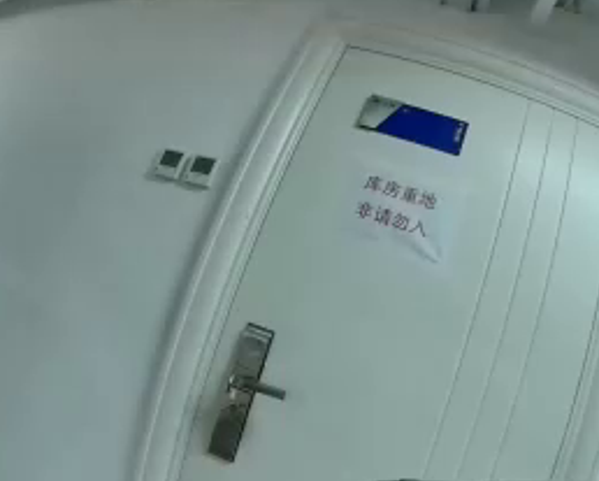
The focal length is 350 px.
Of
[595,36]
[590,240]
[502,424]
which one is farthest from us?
[595,36]

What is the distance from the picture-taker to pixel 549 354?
69.3 cm

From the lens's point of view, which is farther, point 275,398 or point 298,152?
point 298,152

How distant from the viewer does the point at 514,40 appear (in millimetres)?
1036

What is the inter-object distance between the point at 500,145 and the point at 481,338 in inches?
22.15

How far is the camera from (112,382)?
0.88 m

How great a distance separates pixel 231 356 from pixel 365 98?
2.653 feet

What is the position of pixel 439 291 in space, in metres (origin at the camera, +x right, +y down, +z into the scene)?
(0.339, 0.118, 0.799)

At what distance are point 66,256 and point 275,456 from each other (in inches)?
33.57

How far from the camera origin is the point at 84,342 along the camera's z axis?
0.93 meters

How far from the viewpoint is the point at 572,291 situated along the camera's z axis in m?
0.73

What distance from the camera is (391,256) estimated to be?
0.85 meters

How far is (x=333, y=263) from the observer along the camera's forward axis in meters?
0.87

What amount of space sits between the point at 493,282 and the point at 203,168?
0.85 m

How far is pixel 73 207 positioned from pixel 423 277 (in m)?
1.08

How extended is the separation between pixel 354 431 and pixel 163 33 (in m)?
1.49

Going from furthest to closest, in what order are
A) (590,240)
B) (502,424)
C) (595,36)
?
(595,36)
(590,240)
(502,424)

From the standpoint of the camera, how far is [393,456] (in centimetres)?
68.7

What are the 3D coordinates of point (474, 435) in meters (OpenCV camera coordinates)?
(0.403, 0.455, 0.665)

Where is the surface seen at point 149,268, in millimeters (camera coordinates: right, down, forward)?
(-409, 66, 961)

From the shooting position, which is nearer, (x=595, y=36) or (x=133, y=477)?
(x=133, y=477)

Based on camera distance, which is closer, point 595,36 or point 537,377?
point 537,377

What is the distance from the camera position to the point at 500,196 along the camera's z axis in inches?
33.66
